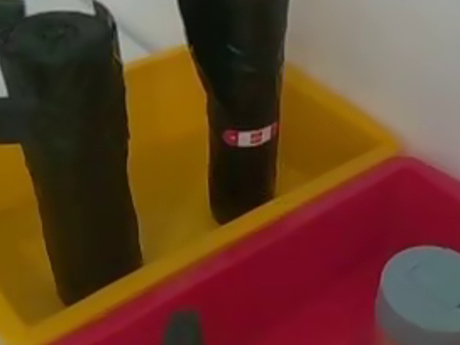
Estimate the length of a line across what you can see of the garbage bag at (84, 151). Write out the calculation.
Actual size ~ 4.6 cm
Edge pixels: (25, 166), (129, 141)
Size in pixels = sqrt((129 - 25)**2 + (166 - 141)**2) = 107 px
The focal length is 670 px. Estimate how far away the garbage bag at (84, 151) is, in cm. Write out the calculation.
Depth = focal length * actual size / size in pixels = 670 * 4.6 / 107 = 28.8 cm
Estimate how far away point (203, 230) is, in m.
0.42
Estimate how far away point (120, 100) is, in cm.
29.6
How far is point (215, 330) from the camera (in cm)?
32.6
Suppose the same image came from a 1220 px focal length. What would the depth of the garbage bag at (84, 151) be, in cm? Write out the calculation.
Depth = focal length * actual size / size in pixels = 1220 * 4.6 / 107 = 52.4 cm
